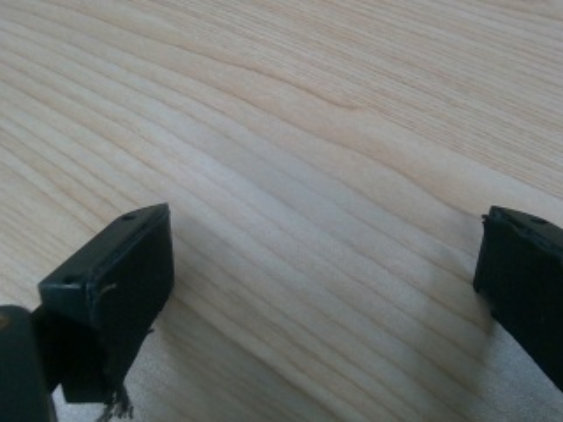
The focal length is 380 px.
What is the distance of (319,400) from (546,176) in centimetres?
9.8

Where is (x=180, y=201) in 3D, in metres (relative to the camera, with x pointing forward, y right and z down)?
(0.116, -0.031, -0.003)

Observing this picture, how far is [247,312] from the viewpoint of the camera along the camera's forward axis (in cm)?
10.2

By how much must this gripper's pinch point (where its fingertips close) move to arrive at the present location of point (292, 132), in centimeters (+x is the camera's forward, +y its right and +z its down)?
(1.5, -0.6, -3.3)

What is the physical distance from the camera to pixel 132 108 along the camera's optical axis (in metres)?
0.133

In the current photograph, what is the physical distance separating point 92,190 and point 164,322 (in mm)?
48

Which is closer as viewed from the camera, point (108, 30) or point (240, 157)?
point (240, 157)

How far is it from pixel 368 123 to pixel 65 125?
0.336ft

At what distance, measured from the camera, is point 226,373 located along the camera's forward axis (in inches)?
3.75

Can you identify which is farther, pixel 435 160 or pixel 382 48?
pixel 382 48

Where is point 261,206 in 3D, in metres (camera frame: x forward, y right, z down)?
(0.115, -0.006, -0.001)

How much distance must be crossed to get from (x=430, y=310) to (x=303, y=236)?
0.130 feet

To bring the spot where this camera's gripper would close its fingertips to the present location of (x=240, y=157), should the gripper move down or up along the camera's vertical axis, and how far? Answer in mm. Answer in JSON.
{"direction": "up", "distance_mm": 24}

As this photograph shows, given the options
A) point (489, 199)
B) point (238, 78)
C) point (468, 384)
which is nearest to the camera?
point (468, 384)

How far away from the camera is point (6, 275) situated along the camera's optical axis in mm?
107

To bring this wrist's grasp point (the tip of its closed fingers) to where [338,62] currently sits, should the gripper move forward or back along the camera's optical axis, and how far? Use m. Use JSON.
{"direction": "forward", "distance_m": 0.029}

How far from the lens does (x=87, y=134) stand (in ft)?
0.420

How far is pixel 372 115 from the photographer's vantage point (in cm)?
13.1

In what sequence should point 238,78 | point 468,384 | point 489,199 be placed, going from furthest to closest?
point 238,78 → point 489,199 → point 468,384

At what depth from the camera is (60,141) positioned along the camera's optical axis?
127 mm

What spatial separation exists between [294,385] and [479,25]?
0.151m

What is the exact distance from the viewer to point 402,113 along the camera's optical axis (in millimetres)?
131

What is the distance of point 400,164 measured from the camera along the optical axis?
0.400 feet

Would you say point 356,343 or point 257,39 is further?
point 257,39

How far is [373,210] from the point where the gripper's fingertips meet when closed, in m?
0.019

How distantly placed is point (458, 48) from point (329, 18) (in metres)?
0.051

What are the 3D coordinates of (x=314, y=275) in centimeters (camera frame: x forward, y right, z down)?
(10.6, 0.9, 1.8)
